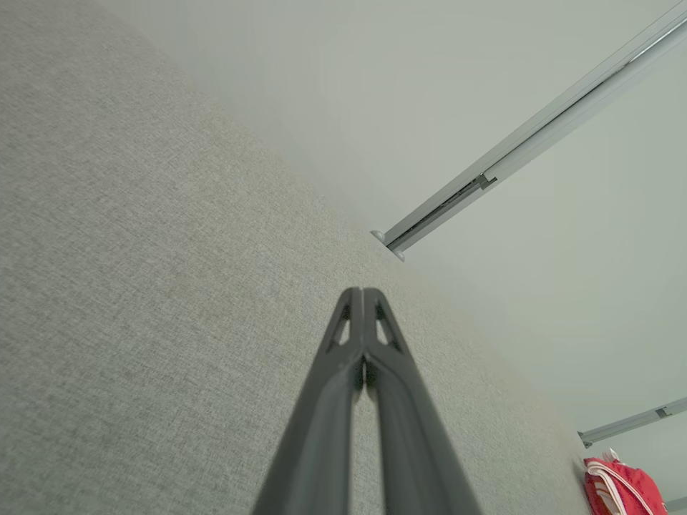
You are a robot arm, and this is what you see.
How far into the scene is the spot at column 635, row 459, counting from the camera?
1.112m.
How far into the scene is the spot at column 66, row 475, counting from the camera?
0.130m.
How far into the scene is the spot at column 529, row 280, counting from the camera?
0.835m.
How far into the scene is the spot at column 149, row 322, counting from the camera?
0.183m.
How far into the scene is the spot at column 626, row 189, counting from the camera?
0.682m.
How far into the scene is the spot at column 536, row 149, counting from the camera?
0.673m.
